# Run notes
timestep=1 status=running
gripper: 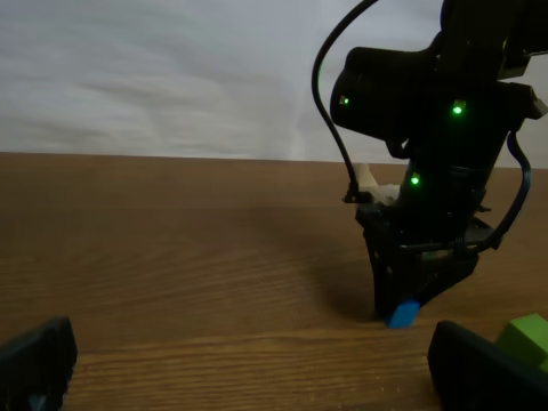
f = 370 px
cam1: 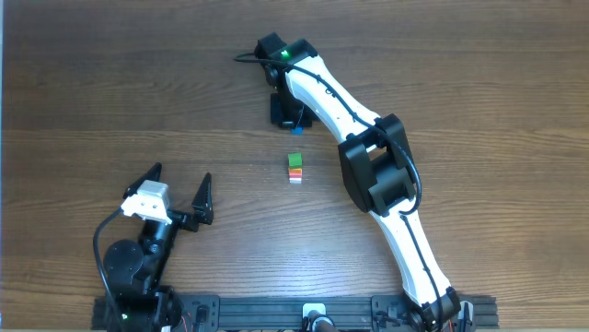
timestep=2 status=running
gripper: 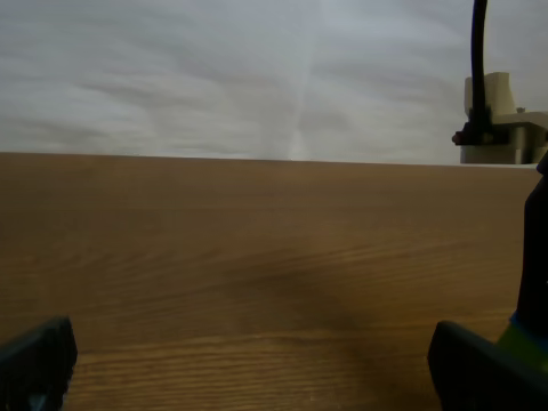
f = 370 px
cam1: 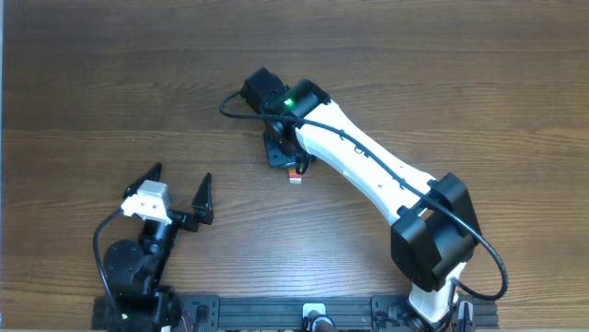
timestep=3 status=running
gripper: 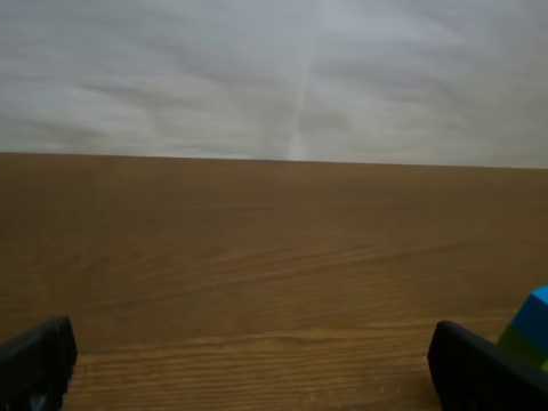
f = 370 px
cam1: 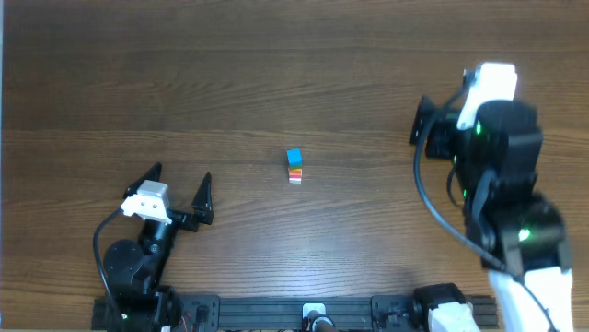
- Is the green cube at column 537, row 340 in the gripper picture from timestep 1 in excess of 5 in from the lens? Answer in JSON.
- {"estimate": true}
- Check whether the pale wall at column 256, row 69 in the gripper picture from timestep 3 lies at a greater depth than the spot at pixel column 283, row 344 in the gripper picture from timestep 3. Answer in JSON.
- {"estimate": true}
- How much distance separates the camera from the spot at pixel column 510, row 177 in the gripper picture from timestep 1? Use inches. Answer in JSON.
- {"estimate_in": 31.5}
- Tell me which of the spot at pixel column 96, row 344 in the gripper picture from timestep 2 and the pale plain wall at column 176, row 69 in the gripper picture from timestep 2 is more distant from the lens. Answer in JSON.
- {"estimate": "pale plain wall at column 176, row 69 in the gripper picture from timestep 2"}
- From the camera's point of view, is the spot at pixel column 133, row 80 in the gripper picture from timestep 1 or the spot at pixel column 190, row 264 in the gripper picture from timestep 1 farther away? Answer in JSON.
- {"estimate": "spot at pixel column 133, row 80 in the gripper picture from timestep 1"}
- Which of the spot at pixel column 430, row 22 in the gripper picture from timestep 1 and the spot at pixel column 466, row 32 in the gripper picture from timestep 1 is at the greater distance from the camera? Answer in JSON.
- {"estimate": "spot at pixel column 430, row 22 in the gripper picture from timestep 1"}
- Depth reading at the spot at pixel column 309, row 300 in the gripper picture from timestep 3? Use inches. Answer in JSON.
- {"estimate_in": 14.7}
